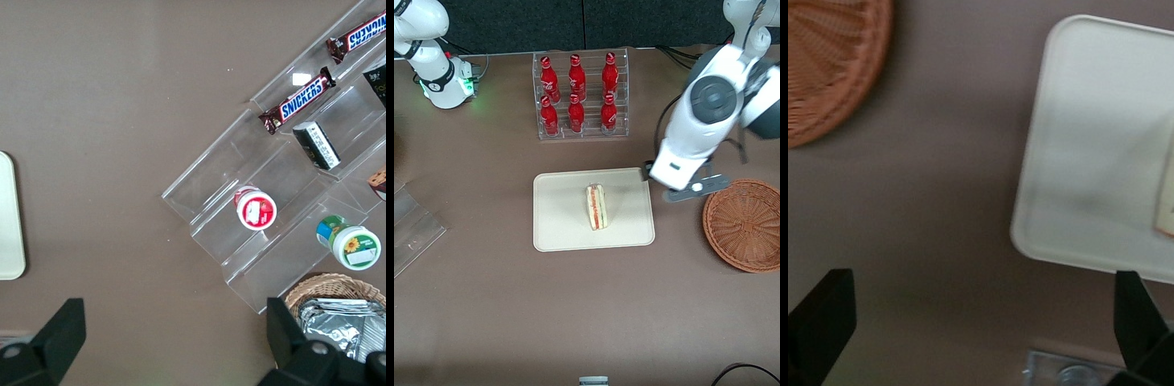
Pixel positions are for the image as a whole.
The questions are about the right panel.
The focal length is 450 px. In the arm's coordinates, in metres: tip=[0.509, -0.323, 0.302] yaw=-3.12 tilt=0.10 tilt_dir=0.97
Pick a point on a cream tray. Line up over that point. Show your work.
Cream tray: pixel (1110, 139)
Where the gripper would land: (1025, 110)
Offset right in the picture ≈ 0.087 m
Offset up in the picture ≈ -0.028 m
Picture right, in the arm's axes = (cos(yaw), sin(yaw)) = (cos(-3.12), sin(-3.12)) = (-1.000, -0.022)
Picture up, in the arm's axes = (-sin(yaw), cos(yaw)) = (0.022, -1.000)
Move = offset right × picture right + offset up × picture up = 0.087 × (-1.000, -0.022) + (-0.028) × (0.022, -1.000) = (-0.088, 0.026) m
Target = tip + move = (0.509, -0.323) + (-0.088, 0.026) = (0.421, -0.297) m
Length of the move = √((-0.088)² + 0.026²) = 0.092 m
Lined up before the move (within 0.02 m)? 0.092 ≥ 0.02, so no
